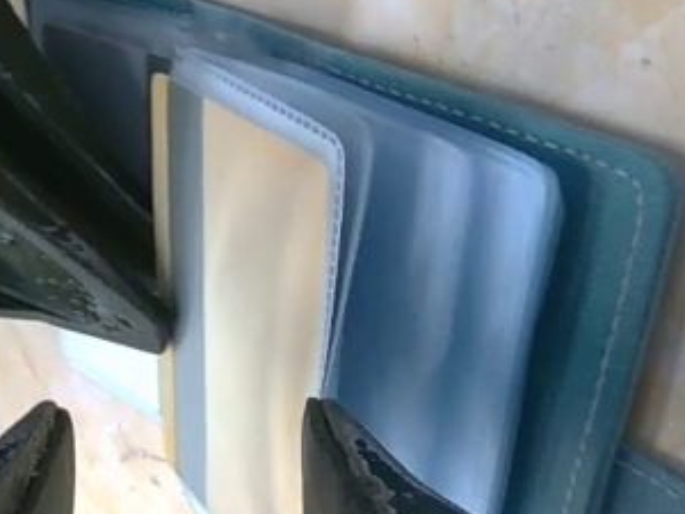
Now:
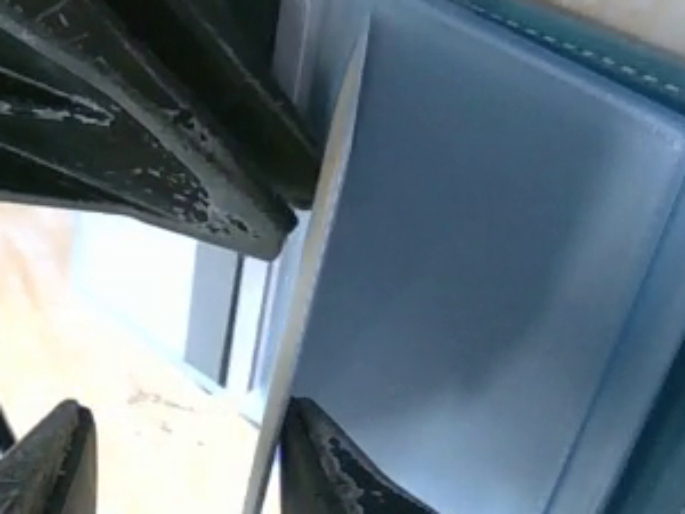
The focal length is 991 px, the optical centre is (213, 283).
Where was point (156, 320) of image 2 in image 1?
[128, 380]
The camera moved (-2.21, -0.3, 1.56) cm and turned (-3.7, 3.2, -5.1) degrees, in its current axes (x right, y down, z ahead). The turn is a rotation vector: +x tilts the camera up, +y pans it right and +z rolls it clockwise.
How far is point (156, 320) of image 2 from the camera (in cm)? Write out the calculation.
Match in image 1: (128, 380)
Lens distortion: small
With the camera's turn undone = (128, 380) rotated by (3.7, -3.2, 5.1) degrees = (67, 306)
Shift in x = 67 − 156 = -89 px
Pixels from centre = 67 − 213 = -146 px
Depth = (focal length × move right − pixels from centre × move ahead) / shift = (991 × (-2.21) − (-146) × 1.56) / (-89) = (-2190.11 − (-227.76)) / (-89) = -1962.35 / (-89) = 22.0 cm
